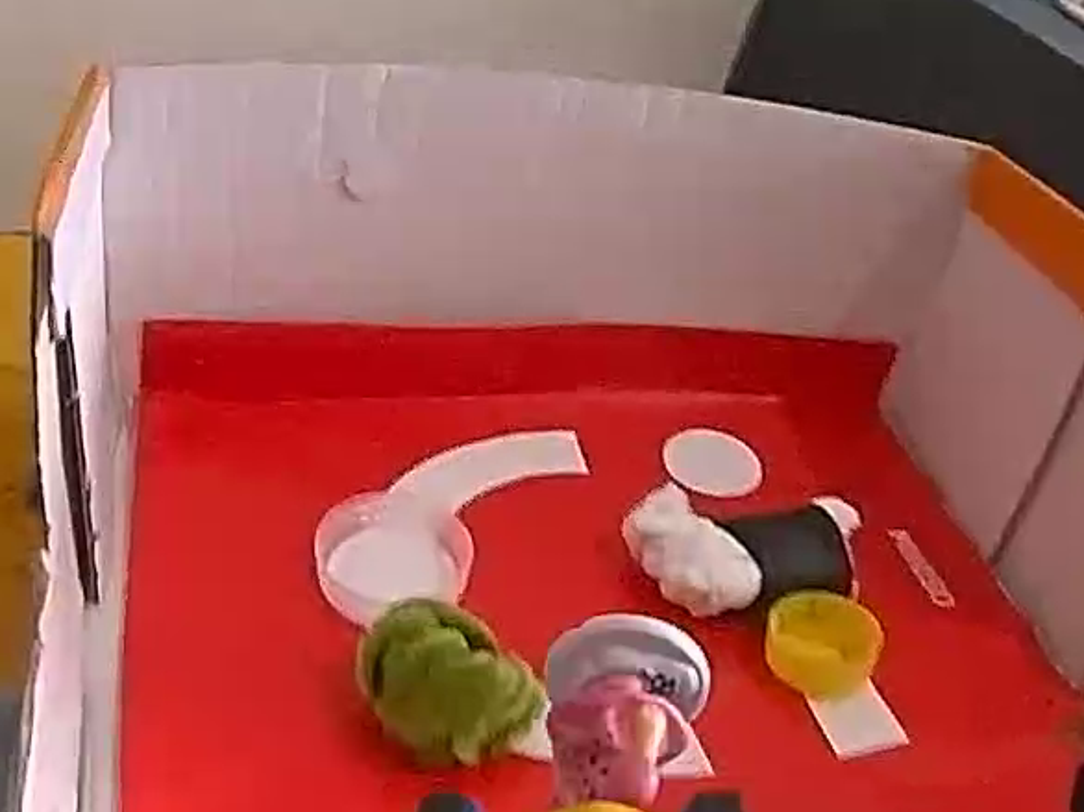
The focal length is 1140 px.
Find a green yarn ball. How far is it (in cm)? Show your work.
Location: (443, 676)
Edge pixels: (375, 619), (507, 751)
Apparent size = √((507 − 375)² + (751 − 619)²) = 187 px
True size ≈ 4.2 cm
Distance from the camera = focal length × true size / apparent size = 1140 × 4.2 / 187 = 25.6 cm
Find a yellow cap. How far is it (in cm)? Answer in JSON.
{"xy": [822, 644], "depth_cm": 30.4}
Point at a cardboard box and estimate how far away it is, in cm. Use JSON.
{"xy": [504, 141], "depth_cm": 31.9}
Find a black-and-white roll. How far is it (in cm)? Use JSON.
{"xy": [746, 548], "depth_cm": 30.8}
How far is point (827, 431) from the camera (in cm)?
39.0
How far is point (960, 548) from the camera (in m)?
0.353
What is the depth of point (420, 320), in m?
0.346
